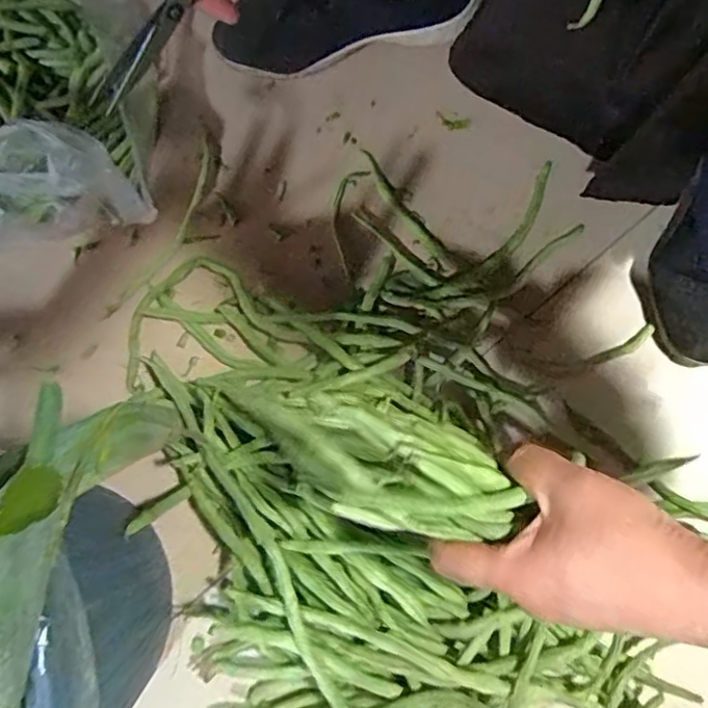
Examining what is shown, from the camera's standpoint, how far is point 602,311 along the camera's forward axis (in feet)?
1.82

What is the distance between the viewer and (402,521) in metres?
0.34

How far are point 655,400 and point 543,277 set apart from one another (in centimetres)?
13.6

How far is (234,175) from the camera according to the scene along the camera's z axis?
1.841ft

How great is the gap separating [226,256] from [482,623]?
0.34 metres

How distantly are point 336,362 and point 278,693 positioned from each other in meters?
0.24

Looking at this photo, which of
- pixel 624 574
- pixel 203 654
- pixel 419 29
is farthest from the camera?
pixel 419 29

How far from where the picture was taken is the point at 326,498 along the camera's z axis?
0.45 m

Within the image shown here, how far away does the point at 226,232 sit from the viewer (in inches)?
21.72

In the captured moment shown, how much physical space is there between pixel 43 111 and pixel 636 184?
51.3 cm

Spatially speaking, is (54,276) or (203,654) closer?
(203,654)

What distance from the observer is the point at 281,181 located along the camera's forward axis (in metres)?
0.56

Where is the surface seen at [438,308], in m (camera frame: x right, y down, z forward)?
(0.071, -0.041, 0.538)

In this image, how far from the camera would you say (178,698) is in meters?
0.49

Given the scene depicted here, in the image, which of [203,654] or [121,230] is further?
[121,230]

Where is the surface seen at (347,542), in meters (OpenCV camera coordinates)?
(-0.004, 0.122, 0.441)

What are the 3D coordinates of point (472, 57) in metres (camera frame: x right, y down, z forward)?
(0.108, -0.271, 0.554)

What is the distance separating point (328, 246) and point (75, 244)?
0.22 meters

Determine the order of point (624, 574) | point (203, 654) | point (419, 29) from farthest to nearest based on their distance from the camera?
point (419, 29) → point (203, 654) → point (624, 574)

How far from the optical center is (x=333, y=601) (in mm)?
448

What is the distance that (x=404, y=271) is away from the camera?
0.54 meters

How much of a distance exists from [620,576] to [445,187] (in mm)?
374

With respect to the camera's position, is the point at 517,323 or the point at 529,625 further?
the point at 517,323
